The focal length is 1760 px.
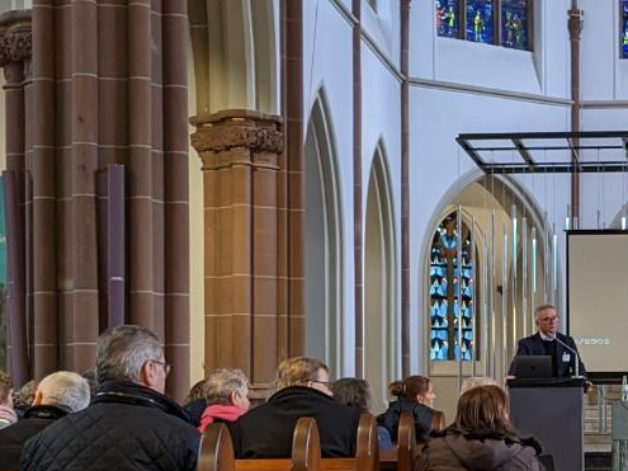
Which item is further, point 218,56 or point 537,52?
point 537,52

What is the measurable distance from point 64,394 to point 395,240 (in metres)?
16.4

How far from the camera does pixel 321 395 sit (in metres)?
7.18

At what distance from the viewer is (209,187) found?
615 inches

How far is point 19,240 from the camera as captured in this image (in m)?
10.9

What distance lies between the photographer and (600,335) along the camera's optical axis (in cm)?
1323

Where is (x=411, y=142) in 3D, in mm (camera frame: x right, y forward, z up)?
(1286, 23306, 1217)

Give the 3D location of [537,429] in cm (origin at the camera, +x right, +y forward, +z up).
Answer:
(144, 1131, -125)

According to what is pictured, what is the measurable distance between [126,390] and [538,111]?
20090 millimetres

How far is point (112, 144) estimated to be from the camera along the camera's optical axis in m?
10.9

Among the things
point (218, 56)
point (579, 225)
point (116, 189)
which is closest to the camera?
point (116, 189)

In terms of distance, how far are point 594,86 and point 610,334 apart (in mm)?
11986

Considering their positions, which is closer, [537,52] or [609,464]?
[609,464]

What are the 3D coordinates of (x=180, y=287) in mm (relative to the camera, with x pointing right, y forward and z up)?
(-837, 11525, -337)

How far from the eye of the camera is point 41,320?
35.3ft

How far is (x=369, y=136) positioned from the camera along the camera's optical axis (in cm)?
2131

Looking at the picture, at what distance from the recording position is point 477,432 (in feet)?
22.5

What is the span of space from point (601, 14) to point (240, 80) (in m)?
10.7

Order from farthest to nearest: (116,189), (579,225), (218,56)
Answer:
(579,225) > (218,56) > (116,189)

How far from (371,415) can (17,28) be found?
5.57 m

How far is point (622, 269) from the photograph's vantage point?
13268mm

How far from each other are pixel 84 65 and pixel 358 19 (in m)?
9.61
